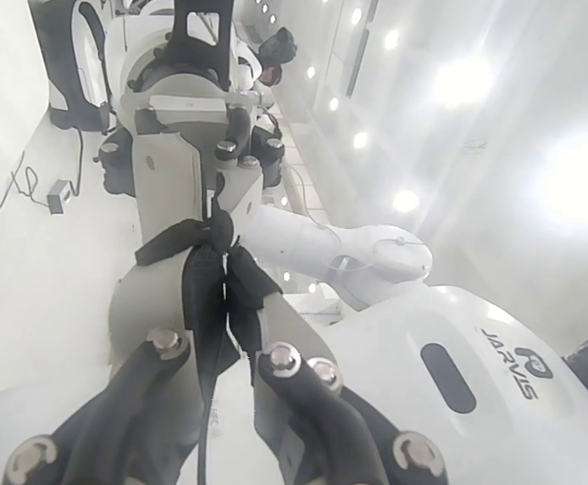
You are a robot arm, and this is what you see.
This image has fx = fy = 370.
Question: Quick one: pixel (544, 459) nearer the lens than pixel (133, 332)?
A: Yes
B: No
Answer: B

Question: Say the depth of pixel (310, 446).
A: 1.5 centimetres
B: 2.5 centimetres
C: 7.3 centimetres
D: 4.3 centimetres
Answer: C

Question: Am I right that pixel (470, 375) is closer to the camera than pixel (313, 85), or not?
A: No
B: Yes
Answer: B

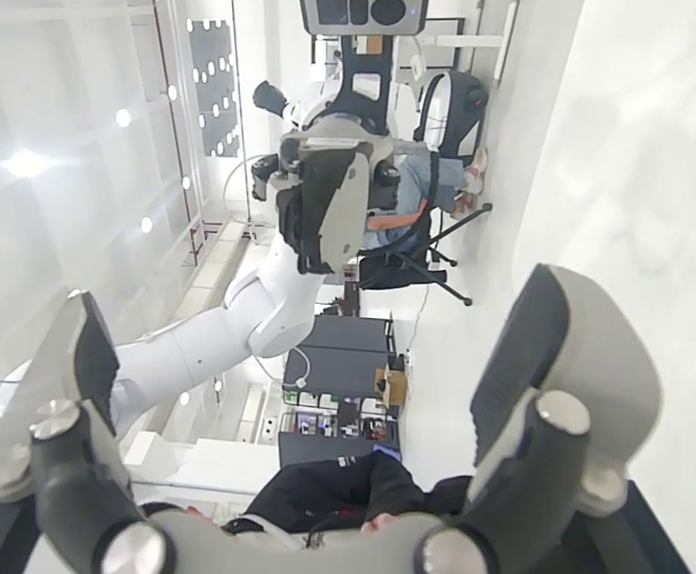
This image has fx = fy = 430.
Question: Quick one: pixel (457, 287) nearer the lens than pixel (505, 85)?
A: Yes
B: No
Answer: B

Question: Say the depth of pixel (147, 77).
A: 522.0 centimetres
B: 1102.6 centimetres
C: 1602.5 centimetres
D: 758.6 centimetres
Answer: A

Question: Am I right that pixel (523, 268) is closer to the camera than pixel (240, 4), or not?
A: Yes
B: No
Answer: A

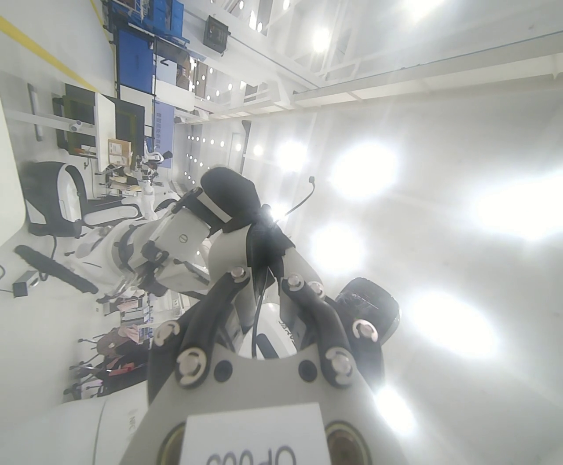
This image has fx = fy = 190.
Question: Quick one: pixel (496, 185) nearer the lens than pixel (312, 147)?
A: Yes
B: No
Answer: A

Question: Say the depth of pixel (434, 54).
A: 554.6 centimetres
B: 162.0 centimetres
C: 299.7 centimetres
D: 1026.4 centimetres
Answer: C

Question: Am I right that pixel (373, 160) is closer to the camera than pixel (162, 61), or not?
A: No
B: Yes
Answer: B

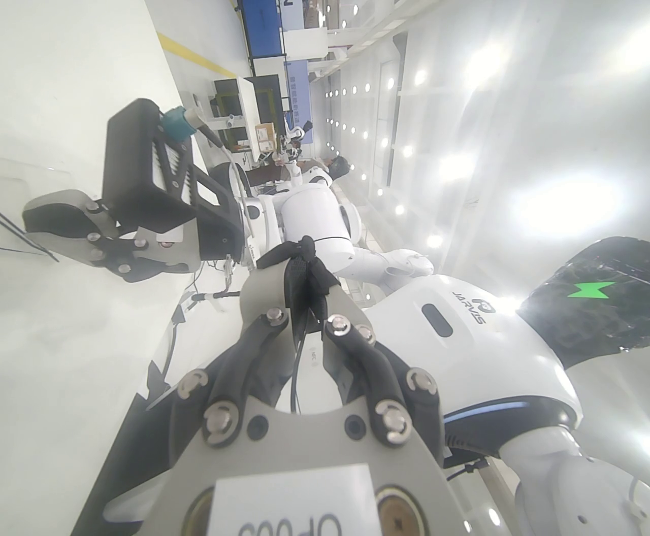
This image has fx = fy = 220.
Question: Quick one: pixel (287, 68) nearer the lens than pixel (46, 353)?
A: No
B: Yes
Answer: A

Question: Say the depth of pixel (324, 112).
A: 627.5 centimetres
B: 1036.7 centimetres
Answer: A

Question: Am I right that pixel (418, 116) is closer to the camera than pixel (483, 156), or not?
A: Yes
B: No
Answer: B

